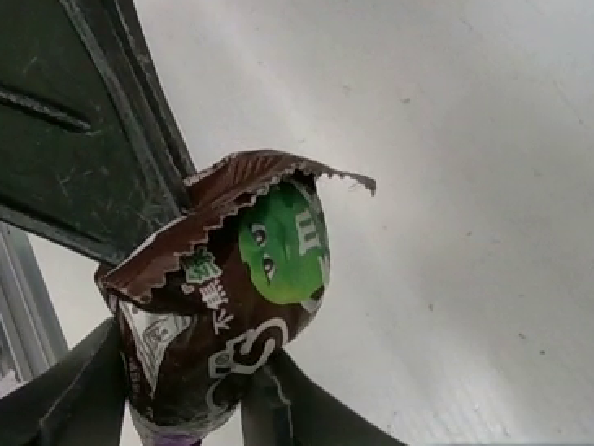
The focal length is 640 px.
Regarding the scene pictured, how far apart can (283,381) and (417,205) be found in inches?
7.79

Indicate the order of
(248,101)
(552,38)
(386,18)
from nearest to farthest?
1. (552,38)
2. (386,18)
3. (248,101)

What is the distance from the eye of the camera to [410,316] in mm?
283

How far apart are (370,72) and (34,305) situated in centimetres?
26.2

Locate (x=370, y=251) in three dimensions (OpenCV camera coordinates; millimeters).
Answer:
(33, 13, 298)

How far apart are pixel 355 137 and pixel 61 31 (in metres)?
0.201

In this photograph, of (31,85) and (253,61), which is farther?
(253,61)

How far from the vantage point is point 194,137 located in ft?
1.189

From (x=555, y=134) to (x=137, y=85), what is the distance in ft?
0.639

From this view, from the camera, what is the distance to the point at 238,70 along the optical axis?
1.169 ft

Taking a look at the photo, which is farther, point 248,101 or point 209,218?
point 248,101

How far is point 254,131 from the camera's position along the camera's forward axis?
34.3cm

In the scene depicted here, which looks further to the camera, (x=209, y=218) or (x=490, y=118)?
(x=490, y=118)

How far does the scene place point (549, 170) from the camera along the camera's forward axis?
0.880 ft

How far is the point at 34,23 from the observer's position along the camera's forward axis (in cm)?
12.7

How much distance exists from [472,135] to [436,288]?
6.7 centimetres

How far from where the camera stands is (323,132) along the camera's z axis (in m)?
0.322

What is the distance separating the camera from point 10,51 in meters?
0.128

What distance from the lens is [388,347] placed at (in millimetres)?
285

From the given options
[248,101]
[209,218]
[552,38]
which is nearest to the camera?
[209,218]

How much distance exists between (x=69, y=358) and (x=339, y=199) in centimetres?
21.2

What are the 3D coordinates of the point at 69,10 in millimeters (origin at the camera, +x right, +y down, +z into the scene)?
(-44, -41, 122)

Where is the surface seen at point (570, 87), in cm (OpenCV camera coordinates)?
(10.7, -5.3, 27.1)
